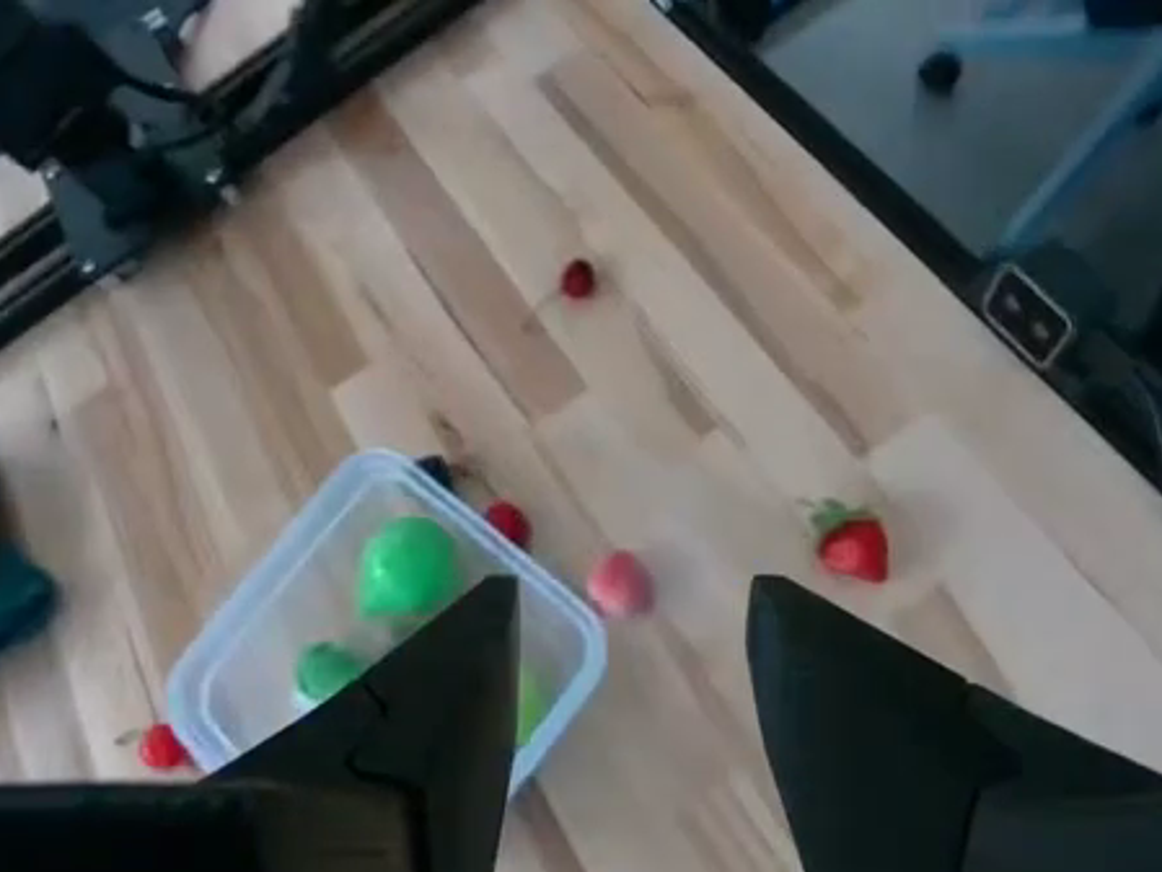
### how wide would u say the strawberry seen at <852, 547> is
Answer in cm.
3.5

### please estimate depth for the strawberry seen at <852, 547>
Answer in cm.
38.8

